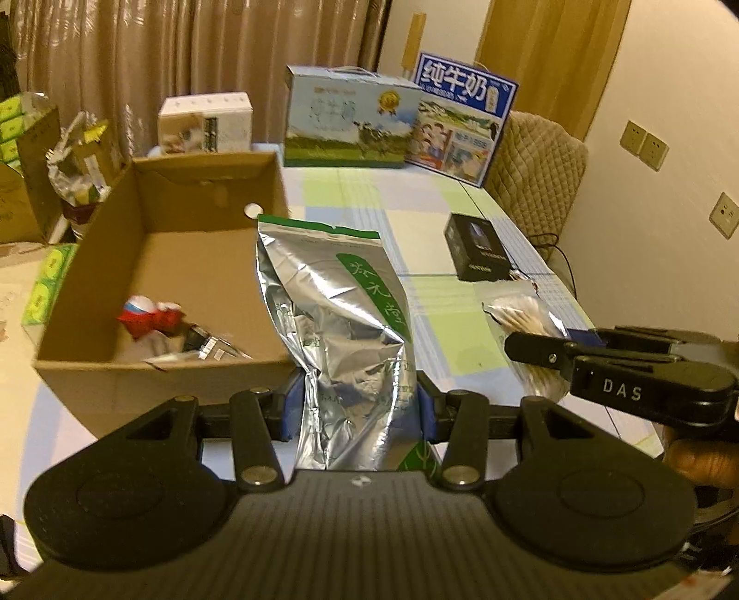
Input: Please report the distance between the lens and the surface at (273, 141).
Output: 1504mm
Input: Does the surface at (359, 443) appear closer to the camera than the surface at (205, 192) in this picture?
Output: yes
Input: Say the depth of the surface at (374, 443).
Output: 118mm
Input: I'm trying to figure out how much farther back the surface at (414, 13) is than the surface at (380, 431). Any idea?
Output: 803mm
Input: How far away from the viewer does the surface at (439, 372) sit?
Output: 385mm
